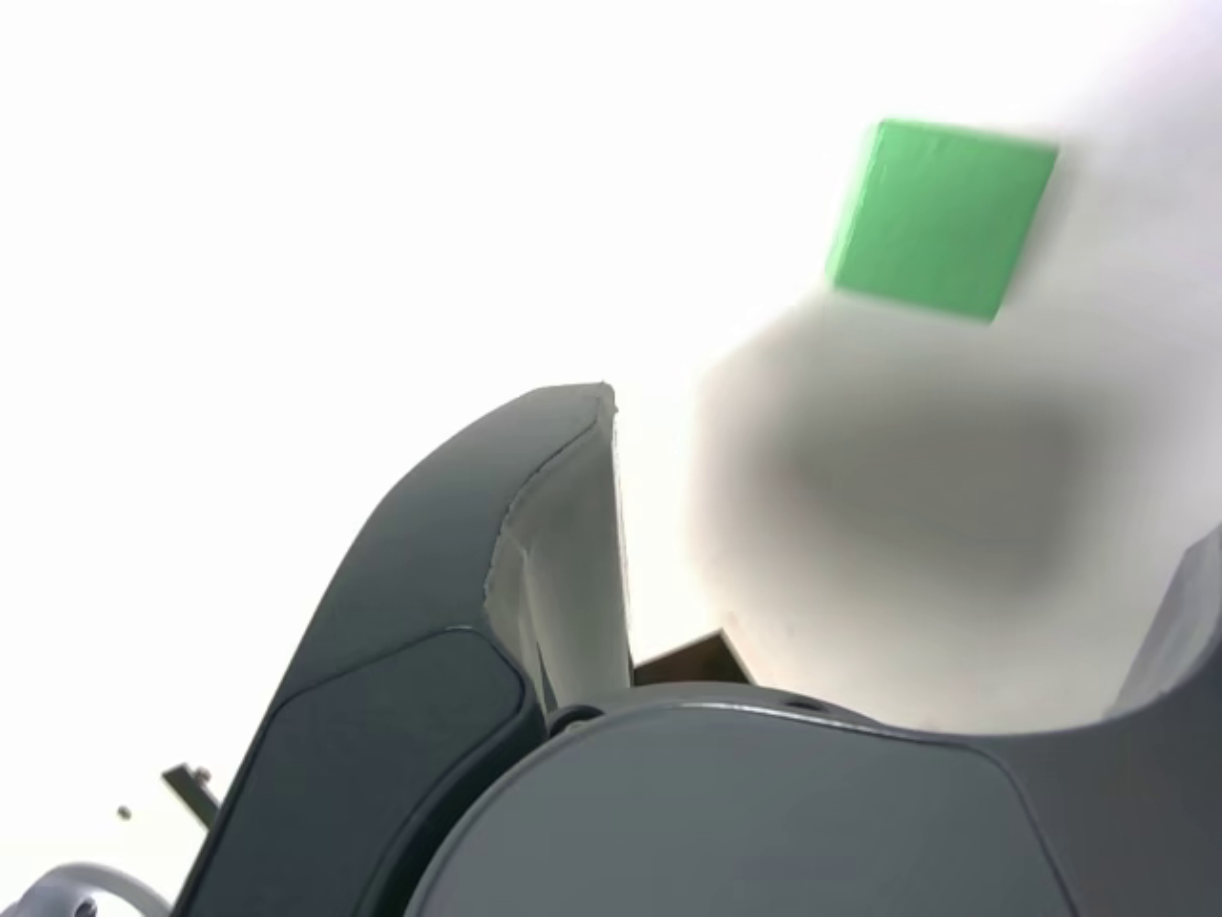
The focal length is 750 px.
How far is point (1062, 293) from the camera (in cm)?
20.9
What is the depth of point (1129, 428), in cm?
21.7
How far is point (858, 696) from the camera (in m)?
0.27
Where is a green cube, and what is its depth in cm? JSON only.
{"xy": [944, 205], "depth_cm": 17.2}
